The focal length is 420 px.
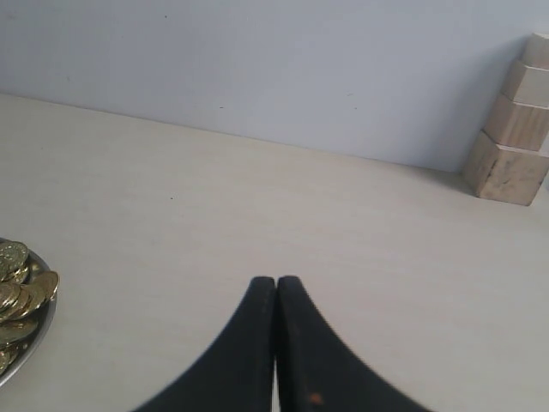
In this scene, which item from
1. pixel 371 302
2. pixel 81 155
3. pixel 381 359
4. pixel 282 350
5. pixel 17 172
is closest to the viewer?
pixel 282 350

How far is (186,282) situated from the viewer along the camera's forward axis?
0.384 meters

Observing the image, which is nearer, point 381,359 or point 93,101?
point 381,359

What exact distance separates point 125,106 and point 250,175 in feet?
0.842

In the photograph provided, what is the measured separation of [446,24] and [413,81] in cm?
8.3

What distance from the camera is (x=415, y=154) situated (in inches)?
26.04

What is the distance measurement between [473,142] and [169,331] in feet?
1.713

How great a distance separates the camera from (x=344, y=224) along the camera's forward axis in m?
0.501

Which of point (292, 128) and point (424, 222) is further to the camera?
point (292, 128)

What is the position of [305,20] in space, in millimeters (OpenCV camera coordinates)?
(44, -229, 577)

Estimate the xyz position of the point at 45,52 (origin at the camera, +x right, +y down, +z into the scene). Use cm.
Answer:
(-34.6, -20.7, 64.9)

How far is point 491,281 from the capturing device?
44.7 cm

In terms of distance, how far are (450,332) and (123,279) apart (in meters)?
0.292

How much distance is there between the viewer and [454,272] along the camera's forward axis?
0.450 meters

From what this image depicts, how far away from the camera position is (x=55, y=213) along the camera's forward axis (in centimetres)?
44.5

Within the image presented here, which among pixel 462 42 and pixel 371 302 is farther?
pixel 462 42

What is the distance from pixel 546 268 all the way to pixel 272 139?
1.317ft

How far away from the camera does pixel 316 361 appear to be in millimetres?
74

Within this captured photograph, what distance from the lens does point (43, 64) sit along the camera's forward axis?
25.97 inches

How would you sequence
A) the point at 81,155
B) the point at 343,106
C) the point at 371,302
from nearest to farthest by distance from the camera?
the point at 371,302
the point at 81,155
the point at 343,106

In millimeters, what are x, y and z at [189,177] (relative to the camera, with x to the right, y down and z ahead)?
(-109, -15, 547)

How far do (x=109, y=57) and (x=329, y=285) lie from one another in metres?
0.478

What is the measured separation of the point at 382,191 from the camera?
1.923ft
